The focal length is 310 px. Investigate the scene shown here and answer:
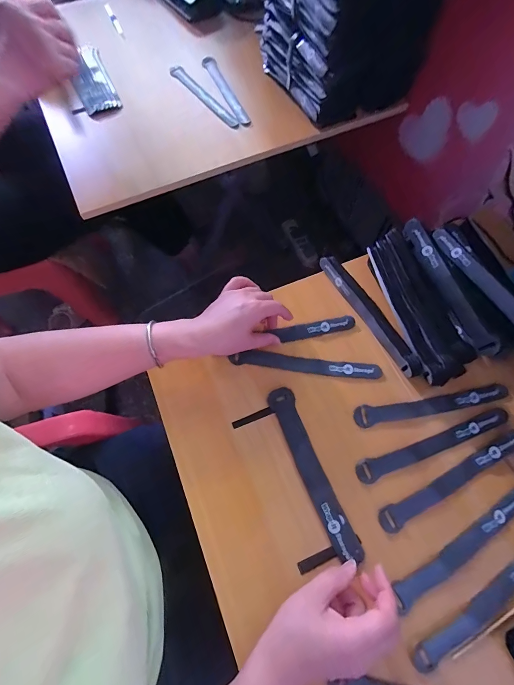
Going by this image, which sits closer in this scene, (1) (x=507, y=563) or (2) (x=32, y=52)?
(1) (x=507, y=563)

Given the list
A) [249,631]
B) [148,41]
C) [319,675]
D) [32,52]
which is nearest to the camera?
[319,675]

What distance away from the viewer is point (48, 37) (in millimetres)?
455

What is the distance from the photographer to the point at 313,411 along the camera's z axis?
38.3 cm

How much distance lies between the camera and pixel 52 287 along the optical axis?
0.790m

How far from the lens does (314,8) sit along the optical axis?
45.3 cm

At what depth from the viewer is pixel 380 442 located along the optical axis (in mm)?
370

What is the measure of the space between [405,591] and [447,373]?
9.47 inches

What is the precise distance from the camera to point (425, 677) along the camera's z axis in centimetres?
29.2

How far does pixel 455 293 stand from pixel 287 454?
30.5 centimetres

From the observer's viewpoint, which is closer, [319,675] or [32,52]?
[319,675]

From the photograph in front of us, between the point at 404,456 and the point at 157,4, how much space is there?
3.552 ft

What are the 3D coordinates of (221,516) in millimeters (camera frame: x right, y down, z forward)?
(-40, 200, 357)

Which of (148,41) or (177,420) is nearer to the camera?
(177,420)

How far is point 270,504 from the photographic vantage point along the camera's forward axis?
1.179 ft

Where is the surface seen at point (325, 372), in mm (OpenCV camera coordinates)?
(90, 39, 405)

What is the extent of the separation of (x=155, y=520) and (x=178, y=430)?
13.8 centimetres

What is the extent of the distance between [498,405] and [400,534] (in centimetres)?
20.6

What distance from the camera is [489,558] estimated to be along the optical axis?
33.0 cm

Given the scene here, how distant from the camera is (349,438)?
0.373 metres

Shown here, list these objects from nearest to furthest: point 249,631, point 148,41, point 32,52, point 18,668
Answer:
point 18,668 → point 249,631 → point 32,52 → point 148,41

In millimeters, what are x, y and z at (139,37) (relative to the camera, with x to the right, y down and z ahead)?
(-268, -697, 709)

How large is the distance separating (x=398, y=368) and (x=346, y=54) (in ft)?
1.553
